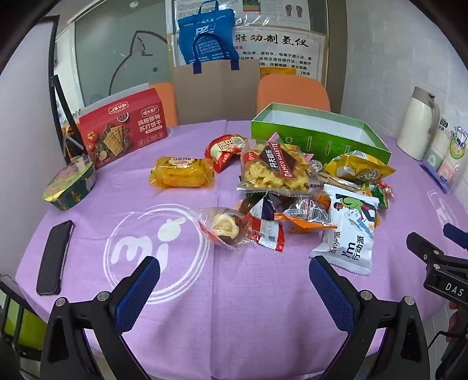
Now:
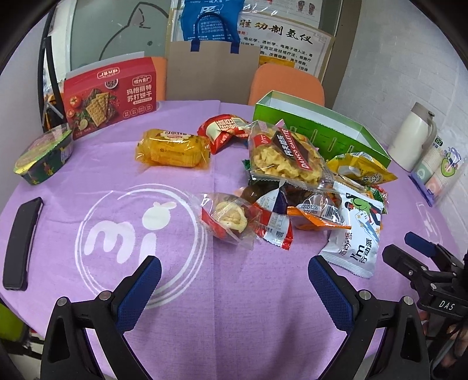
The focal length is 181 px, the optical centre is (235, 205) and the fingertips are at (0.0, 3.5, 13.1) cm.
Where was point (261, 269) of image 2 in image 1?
[255, 269]
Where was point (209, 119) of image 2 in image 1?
[212, 142]
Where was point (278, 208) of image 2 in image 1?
[265, 215]
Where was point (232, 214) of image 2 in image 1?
[224, 223]
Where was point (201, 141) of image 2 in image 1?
[205, 163]
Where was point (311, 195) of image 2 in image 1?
[298, 200]
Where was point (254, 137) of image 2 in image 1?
[244, 155]
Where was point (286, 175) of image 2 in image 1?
[272, 186]
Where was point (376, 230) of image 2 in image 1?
[368, 226]
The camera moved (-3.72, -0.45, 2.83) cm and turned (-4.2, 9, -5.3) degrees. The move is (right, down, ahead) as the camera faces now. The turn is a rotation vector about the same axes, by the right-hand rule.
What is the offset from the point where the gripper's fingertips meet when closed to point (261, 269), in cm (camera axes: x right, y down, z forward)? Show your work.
Match in image 1: (255, 269)
Lens distortion: small
With the camera's turn undone = (255, 269) rotated by (4.2, -9, 5.3) degrees = (221, 255)
Disparity in x = 221 - 261 = -40 px
Pixels from centre = 221 - 235 = -14 px
Depth = (focal length · move right - pixels from centre · move ahead) / disparity = (181 · (-3.72) - (-14) · 2.83) / (-40) = (-673.32 - (-39.62)) / (-40) = -633.7 / (-40) = 15.8 cm
Right of the camera ≈ 2.5 cm
Down from the camera ≈ 5.9 cm
From the fingertips = (right, down, depth) - fingertips = (2.5, 5.9, 15.8) - (0.0, 3.5, 13.1) = (2.5, 2.4, 2.7) cm
Would the fingertips close on that exact spot? no
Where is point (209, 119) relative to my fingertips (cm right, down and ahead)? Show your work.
Match in image 1: (212, 142)
Lens distortion: too large to triangulate
Depth ≈ 28.0 cm
Right of the camera ≈ -4.4 cm
Down from the camera ≈ -14.5 cm
From the fingertips = (right, down, depth) - fingertips = (-4.4, -14.5, 28.0) - (0.0, 3.5, 13.1) = (-4.4, -18.0, 14.9) cm
Would the fingertips close on that exact spot? no
